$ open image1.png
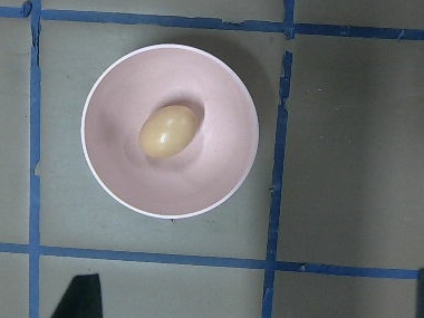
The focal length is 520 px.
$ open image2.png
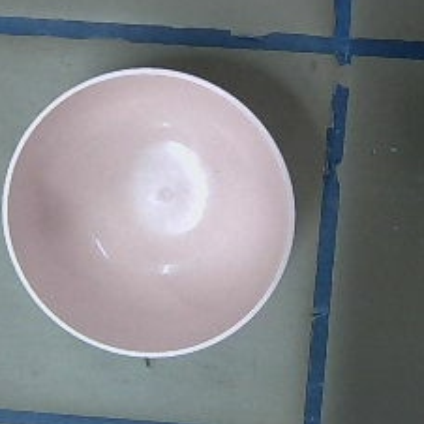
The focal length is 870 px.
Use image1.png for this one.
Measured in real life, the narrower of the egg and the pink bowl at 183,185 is the egg.
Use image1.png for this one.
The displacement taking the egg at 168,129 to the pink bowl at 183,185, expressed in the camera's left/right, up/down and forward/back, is 12 mm right, 54 mm down and 21 mm forward.
